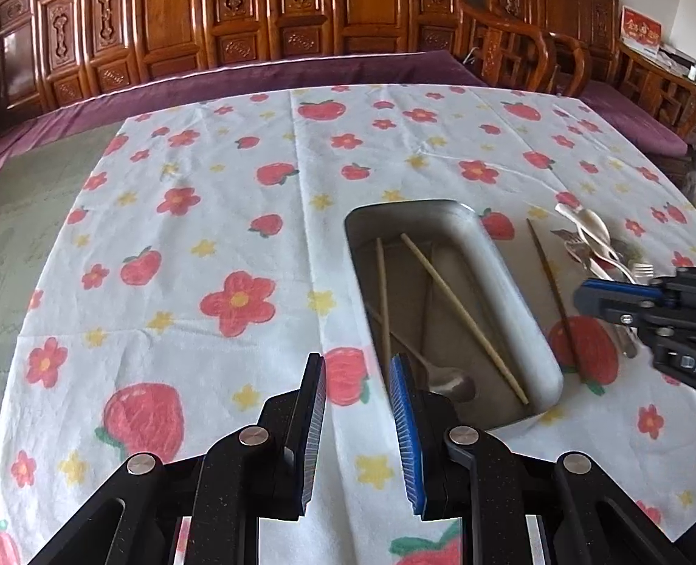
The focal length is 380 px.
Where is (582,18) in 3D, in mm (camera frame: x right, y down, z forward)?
(981, -1107, 1042)

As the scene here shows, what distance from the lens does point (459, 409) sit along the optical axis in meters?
0.259

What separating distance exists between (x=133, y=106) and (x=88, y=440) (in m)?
1.019

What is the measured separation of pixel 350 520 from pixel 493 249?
233 mm

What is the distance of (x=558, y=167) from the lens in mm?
480

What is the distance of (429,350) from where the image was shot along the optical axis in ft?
0.960

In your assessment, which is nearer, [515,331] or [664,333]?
[664,333]

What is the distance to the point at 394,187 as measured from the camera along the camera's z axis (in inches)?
16.89

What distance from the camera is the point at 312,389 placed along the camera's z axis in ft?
0.337

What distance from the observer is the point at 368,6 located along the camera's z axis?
1.018 m

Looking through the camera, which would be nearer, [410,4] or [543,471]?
[543,471]

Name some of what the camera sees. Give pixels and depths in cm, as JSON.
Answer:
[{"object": "strawberry-print tablecloth", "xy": [214, 236], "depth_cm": 37.4}, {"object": "metal spoon", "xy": [445, 377], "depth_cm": 27.0}]

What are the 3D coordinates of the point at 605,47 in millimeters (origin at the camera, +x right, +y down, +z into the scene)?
(1133, -1035, 1113)

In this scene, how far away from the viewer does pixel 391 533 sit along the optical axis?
0.203 meters

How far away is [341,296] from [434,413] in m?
0.237

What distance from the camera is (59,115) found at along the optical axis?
934 mm

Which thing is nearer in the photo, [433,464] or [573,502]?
[573,502]

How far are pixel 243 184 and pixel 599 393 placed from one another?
441mm
